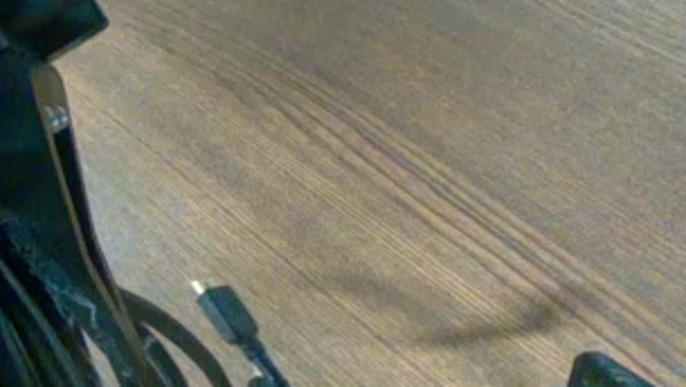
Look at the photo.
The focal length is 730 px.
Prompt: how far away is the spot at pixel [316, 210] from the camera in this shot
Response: 44.9 cm

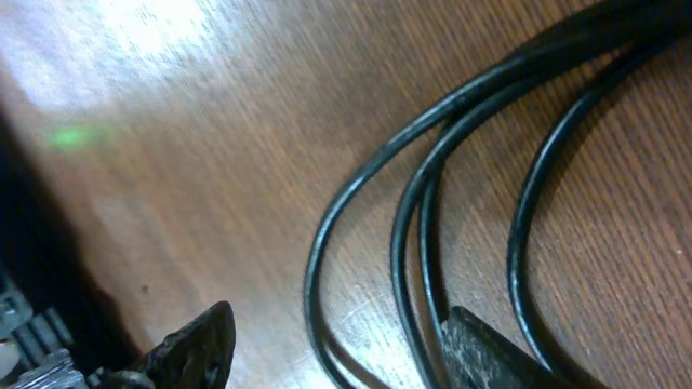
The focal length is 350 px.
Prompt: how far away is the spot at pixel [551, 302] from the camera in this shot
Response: 11.7 cm

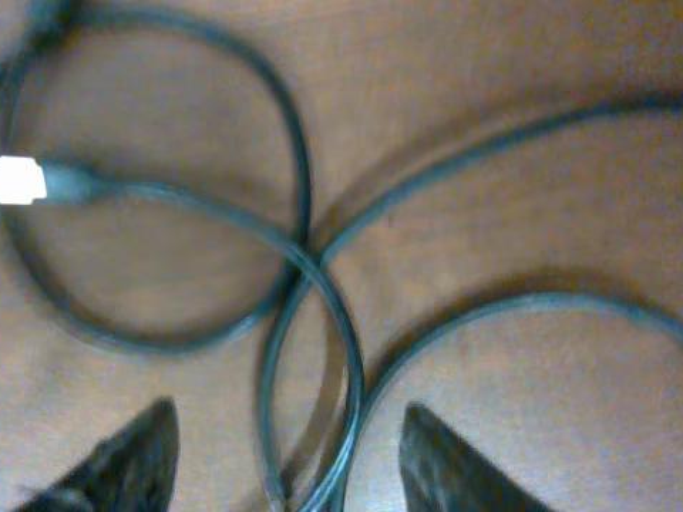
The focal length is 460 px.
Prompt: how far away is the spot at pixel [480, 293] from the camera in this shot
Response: 16.9 cm

